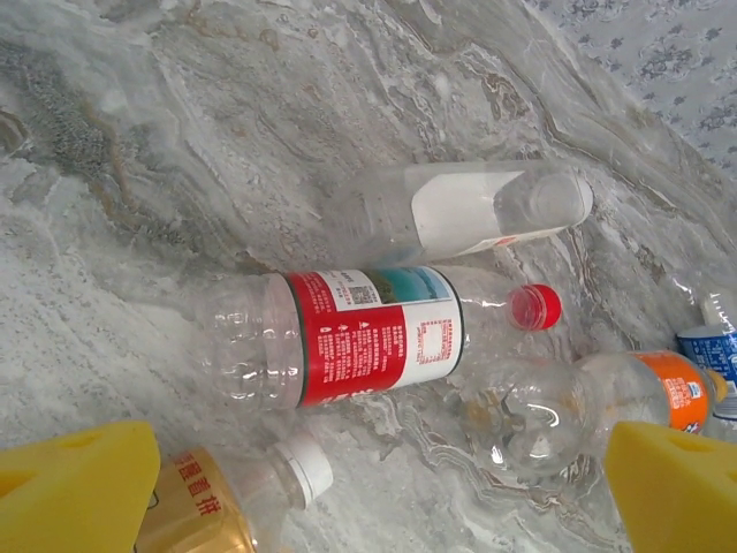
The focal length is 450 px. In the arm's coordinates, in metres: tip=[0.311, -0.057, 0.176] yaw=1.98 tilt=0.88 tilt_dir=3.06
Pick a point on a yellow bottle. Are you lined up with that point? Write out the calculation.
Yellow bottle: at (220, 507)
Spot straight below the gripper: (224, 429)
Offset right in the picture ~ -0.010 m
Offset up in the picture ~ -0.026 m
Picture right, in the arm's axes = (cos(yaw), sin(yaw)) = (cos(1.98), sin(1.98)) = (-0.398, 0.917)
Picture up, in the arm's axes = (-sin(yaw), cos(yaw)) = (-0.917, -0.398)
Move = offset right * picture right + offset up * picture up = -0.010 * (-0.398, 0.917) + (-0.026) * (-0.917, -0.398) = (0.028, 0.001) m
Goal = tip + move = (0.311, -0.057) + (0.028, 0.001) = (0.339, -0.056) m
Distance to move = sqrt(0.028**2 + 0.001**2) = 0.028 m
Lined up (within 0.02 m)? 0.028 >= 0.02, so no
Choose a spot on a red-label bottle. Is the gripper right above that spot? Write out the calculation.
Red-label bottle: at (369, 339)
Spot straight below the gripper: (224, 429)
Offset right in the picture ~ 0.051 m
Offset up in the picture ~ 0.041 m
Picture right, in the arm's axes = (cos(yaw), sin(yaw)) = (cos(1.98), sin(1.98)) = (-0.398, 0.917)
Picture up, in the arm's axes = (-sin(yaw), cos(yaw)) = (-0.917, -0.398)
Move = offset right * picture right + offset up * picture up = 0.051 * (-0.398, 0.917) + 0.041 * (-0.917, -0.398) = (-0.058, 0.030) m
Goal = tip + move = (0.311, -0.057) + (-0.058, 0.030) = (0.253, -0.027) m
Distance to move = sqrt((-0.058)**2 + 0.030**2) = 0.065 m
Lined up (within 0.02 m)? 0.065 >= 0.02, so no
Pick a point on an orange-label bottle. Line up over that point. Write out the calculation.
Orange-label bottle: at (599, 398)
Spot straight below the gripper: (224, 429)
Offset right in the picture ~ 0.222 m
Offset up in the picture ~ 0.017 m
Picture right, in the arm's axes = (cos(yaw), sin(yaw)) = (cos(1.98), sin(1.98)) = (-0.398, 0.917)
Picture up, in the arm's axes = (-sin(yaw), cos(yaw)) = (-0.917, -0.398)
Move = offset right * picture right + offset up * picture up = 0.222 * (-0.398, 0.917) + 0.017 * (-0.917, -0.398) = (-0.104, 0.197) m
Goal = tip + move = (0.311, -0.057) + (-0.104, 0.197) = (0.207, 0.140) m
Distance to move = sqrt((-0.104)**2 + 0.197**2) = 0.223 m
Lined up already (within 0.02 m)? 0.223 >= 0.02, so no
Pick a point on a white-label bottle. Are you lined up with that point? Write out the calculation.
White-label bottle: at (472, 207)
Spot straight below the gripper: (224, 429)
Offset right in the picture ~ 0.118 m
Offset up in the picture ~ 0.124 m
Picture right, in the arm's axes = (cos(yaw), sin(yaw)) = (cos(1.98), sin(1.98)) = (-0.398, 0.917)
Picture up, in the arm's axes = (-sin(yaw), cos(yaw)) = (-0.917, -0.398)
Move = offset right * picture right + offset up * picture up = 0.118 * (-0.398, 0.917) + 0.124 * (-0.917, -0.398) = (-0.161, 0.059) m
Goal = tip + move = (0.311, -0.057) + (-0.161, 0.059) = (0.150, 0.002) m
Distance to move = sqrt((-0.161)**2 + 0.059**2) = 0.171 m
Lined up (within 0.02 m)? 0.171 >= 0.02, so no
